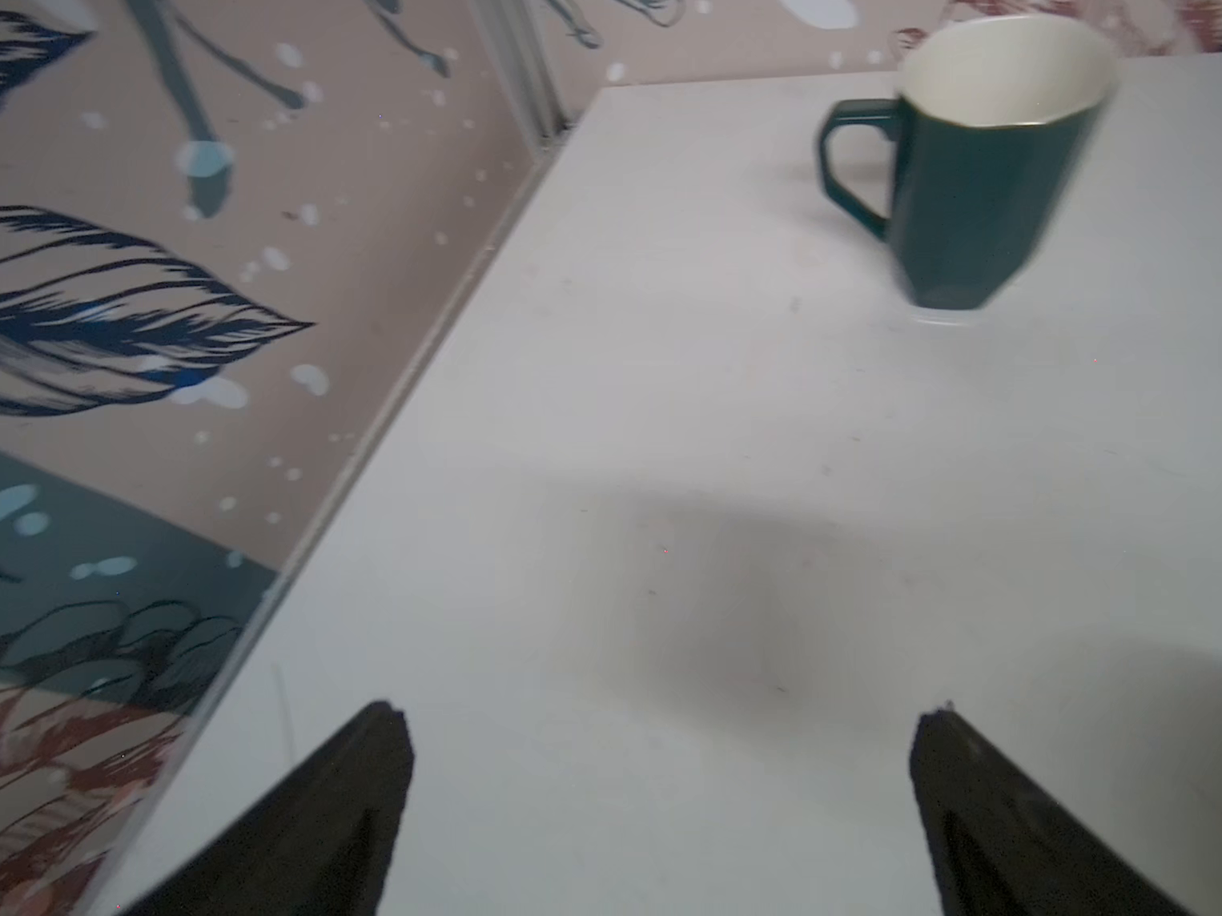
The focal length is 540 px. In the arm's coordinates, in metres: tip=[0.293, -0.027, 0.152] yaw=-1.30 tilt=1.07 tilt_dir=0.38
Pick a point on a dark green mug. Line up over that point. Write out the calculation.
Dark green mug: at (1007, 83)
Where the gripper would land: (733, 775)
Error right in the picture ≈ 0.156 m
Error up in the picture ≈ 0.260 m
Picture right, in the arm's axes = (cos(yaw), sin(yaw)) = (cos(-1.30), sin(-1.30)) = (0.267, -0.964)
Picture up, in the arm's axes = (-sin(yaw), cos(yaw)) = (0.964, 0.267)
Move = error right × picture right + error up × picture up = 0.156 × (0.267, -0.964) + 0.260 × (0.964, 0.267) = (0.292, -0.081) m
New position = tip + move = (0.293, -0.027) + (0.292, -0.081) = (0.585, -0.108) m
Distance to move = √(0.292² + (-0.081)²) = 0.303 m
Lined up already (within 0.02 m)? 0.303 ≥ 0.02, so no
